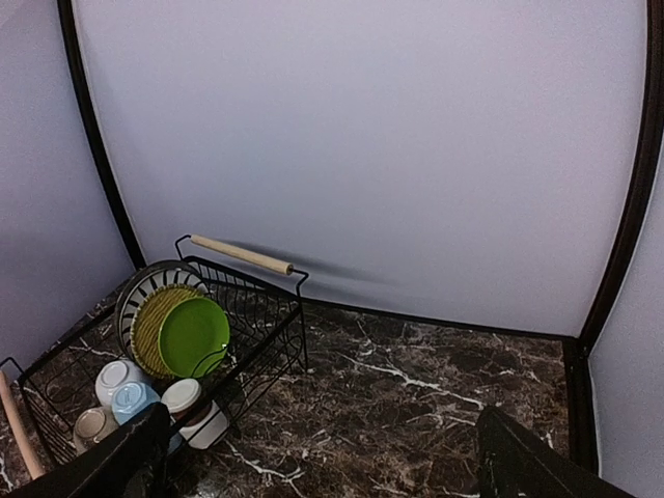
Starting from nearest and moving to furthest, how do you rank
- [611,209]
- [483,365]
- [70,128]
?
[611,209], [483,365], [70,128]

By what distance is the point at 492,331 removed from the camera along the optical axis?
616 millimetres

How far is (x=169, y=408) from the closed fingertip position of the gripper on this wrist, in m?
0.417

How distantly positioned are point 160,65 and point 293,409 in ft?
2.374

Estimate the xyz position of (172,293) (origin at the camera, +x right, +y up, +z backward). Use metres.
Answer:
(-0.262, -0.075, -0.582)

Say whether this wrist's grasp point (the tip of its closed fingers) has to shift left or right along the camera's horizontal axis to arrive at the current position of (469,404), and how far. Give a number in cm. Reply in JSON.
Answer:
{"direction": "right", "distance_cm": 23.2}

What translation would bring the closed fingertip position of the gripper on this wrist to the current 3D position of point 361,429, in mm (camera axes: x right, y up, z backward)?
(59, -218, -396)

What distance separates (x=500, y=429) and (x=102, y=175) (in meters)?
1.063

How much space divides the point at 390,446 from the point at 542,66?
0.588 meters

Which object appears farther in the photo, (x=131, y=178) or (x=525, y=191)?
(x=131, y=178)

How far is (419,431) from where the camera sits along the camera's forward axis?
1.544 feet

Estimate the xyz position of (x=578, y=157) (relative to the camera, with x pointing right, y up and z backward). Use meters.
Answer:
(0.389, 0.141, -0.432)

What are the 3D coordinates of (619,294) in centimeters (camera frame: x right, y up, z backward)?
(51.8, -7.7, -46.6)

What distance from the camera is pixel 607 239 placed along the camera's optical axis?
18.34 inches

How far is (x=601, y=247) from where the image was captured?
1.565 feet

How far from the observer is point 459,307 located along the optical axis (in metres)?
0.657

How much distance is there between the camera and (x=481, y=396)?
50.1 cm

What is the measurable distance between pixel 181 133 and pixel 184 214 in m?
0.212

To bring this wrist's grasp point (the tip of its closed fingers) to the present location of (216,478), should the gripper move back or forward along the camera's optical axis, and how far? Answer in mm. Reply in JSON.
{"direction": "forward", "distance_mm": 337}

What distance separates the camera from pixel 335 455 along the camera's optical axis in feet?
1.490

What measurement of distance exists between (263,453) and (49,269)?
731 millimetres

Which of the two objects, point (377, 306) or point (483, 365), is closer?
point (483, 365)

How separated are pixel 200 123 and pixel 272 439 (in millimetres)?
607

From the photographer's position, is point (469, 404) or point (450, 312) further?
point (450, 312)

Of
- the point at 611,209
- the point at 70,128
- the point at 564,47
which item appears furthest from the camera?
the point at 70,128

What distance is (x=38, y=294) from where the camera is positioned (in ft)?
2.343

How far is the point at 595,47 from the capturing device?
1.113 feet
